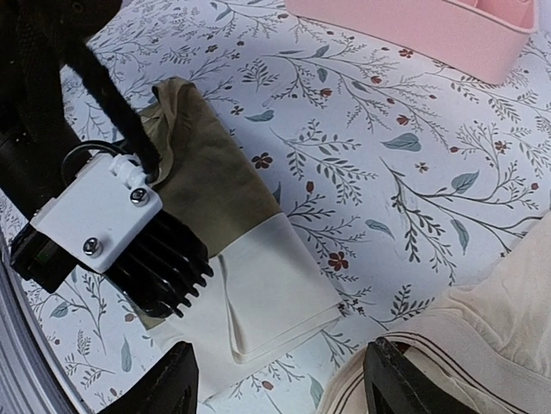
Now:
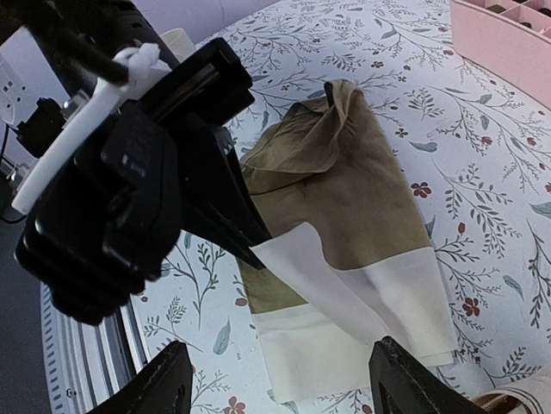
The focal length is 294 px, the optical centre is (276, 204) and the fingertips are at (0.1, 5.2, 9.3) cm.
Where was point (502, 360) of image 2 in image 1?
[388, 304]
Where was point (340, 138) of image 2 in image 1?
[176, 137]
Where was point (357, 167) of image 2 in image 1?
[197, 159]
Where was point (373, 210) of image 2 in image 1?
[218, 195]
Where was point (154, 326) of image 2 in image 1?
[72, 364]
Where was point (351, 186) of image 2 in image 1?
[195, 179]
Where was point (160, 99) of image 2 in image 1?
out of view
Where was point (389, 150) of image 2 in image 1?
[225, 132]
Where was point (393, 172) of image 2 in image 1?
[230, 153]
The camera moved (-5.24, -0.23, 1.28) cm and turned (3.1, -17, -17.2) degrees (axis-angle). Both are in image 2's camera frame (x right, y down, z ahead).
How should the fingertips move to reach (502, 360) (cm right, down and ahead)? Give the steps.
Same point in image 1: (388, 304)
Lens distortion: too large to triangulate
Estimated depth ≈ 13.7 cm
Right of the camera ≈ 15.2 cm
Down from the camera ≈ 10.5 cm
Offset = (right, down, depth) - fingertips = (15.2, 10.5, 13.7) - (0.1, 5.2, 9.3) = (15.1, 5.3, 4.4) cm
Would the fingertips close on that exact spot? no
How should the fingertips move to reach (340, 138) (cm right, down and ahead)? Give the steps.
Same point in image 1: (176, 137)
Lens distortion: too large to triangulate
Estimated depth ≈ 26.5 cm
Right of the camera ≈ 5.9 cm
Down from the camera ≈ -6.2 cm
Offset = (right, down, depth) - fingertips = (5.9, -6.2, 26.5) - (0.1, 5.2, 9.3) = (5.8, -11.4, 17.2) cm
Would the fingertips close on that exact spot? no
